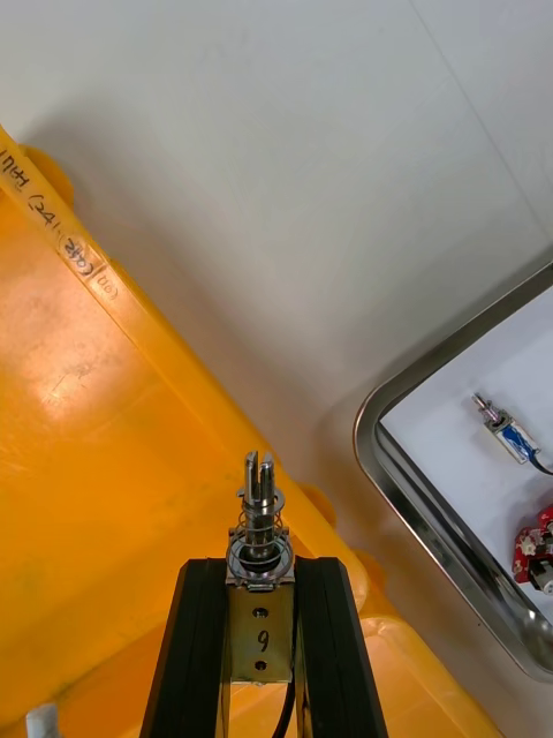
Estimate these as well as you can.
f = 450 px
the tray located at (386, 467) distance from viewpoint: 0.260 m
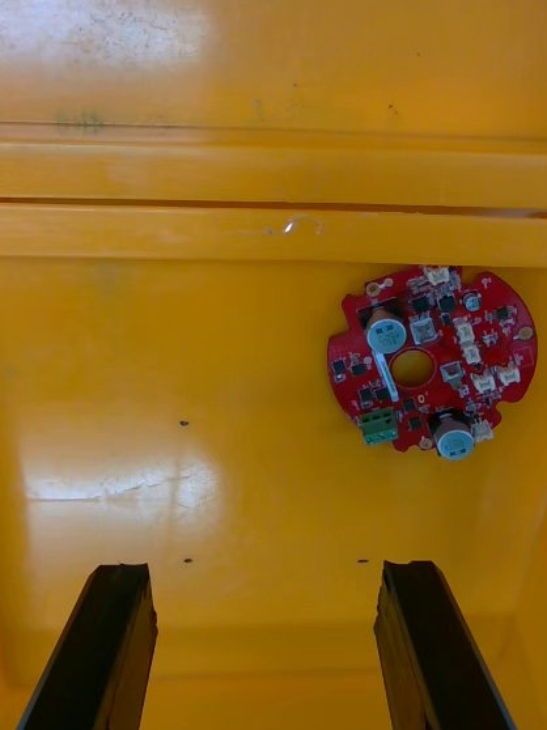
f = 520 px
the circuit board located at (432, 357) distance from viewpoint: 0.228 m
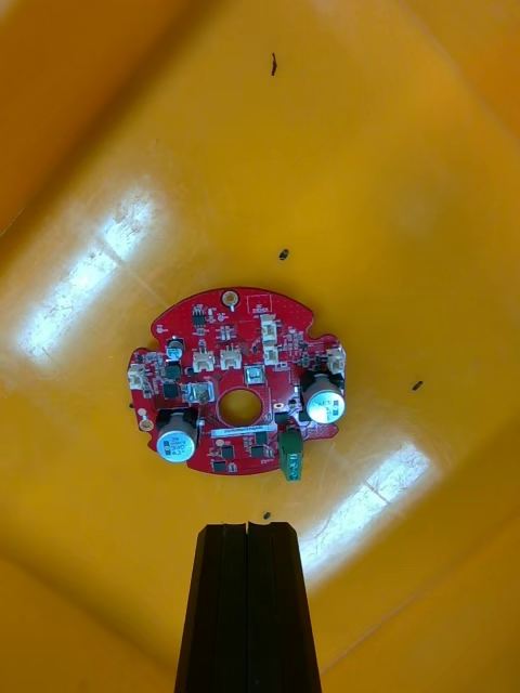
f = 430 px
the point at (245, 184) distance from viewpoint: 0.171 m
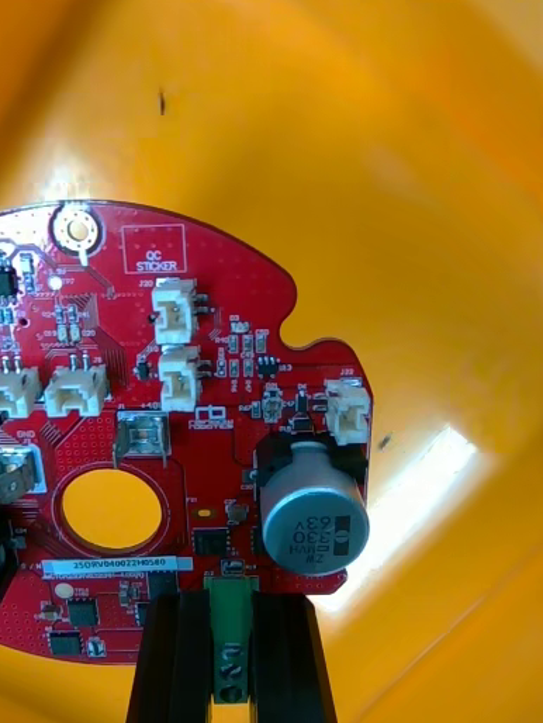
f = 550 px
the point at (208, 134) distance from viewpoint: 0.176 m
